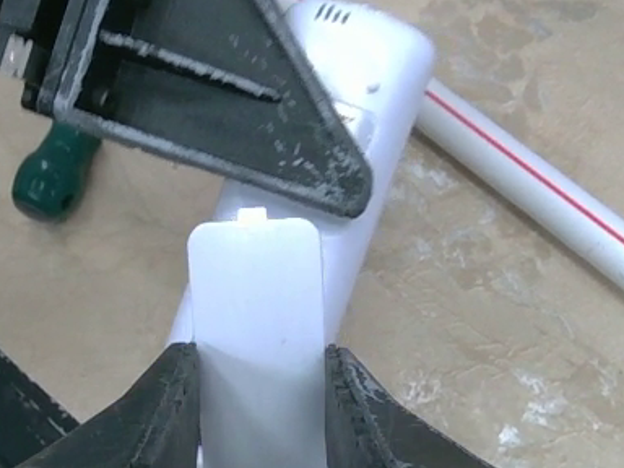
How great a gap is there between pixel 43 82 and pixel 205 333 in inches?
3.09

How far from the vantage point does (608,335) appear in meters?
0.33

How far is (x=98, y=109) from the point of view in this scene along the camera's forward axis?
18.0cm

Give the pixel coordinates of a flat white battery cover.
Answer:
(257, 288)

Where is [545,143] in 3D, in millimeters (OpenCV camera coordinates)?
(117, -45, 363)

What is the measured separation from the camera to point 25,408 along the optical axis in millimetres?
358

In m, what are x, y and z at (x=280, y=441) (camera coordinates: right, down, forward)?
(-0.007, 0.045, 0.153)

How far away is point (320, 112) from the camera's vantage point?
7.12 inches

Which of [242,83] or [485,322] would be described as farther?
[485,322]

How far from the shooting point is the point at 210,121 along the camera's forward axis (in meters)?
0.18

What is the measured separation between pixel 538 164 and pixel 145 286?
0.20 m

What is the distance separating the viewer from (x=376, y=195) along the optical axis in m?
0.19

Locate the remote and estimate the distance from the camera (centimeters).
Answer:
(372, 69), 18.9 centimeters

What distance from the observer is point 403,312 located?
347 mm

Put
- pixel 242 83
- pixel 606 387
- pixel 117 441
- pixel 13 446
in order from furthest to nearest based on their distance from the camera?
pixel 13 446, pixel 606 387, pixel 242 83, pixel 117 441

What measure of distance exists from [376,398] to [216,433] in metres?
0.06

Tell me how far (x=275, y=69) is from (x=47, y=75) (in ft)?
0.19

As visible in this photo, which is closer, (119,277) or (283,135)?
(283,135)

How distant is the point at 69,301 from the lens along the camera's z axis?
0.37 meters
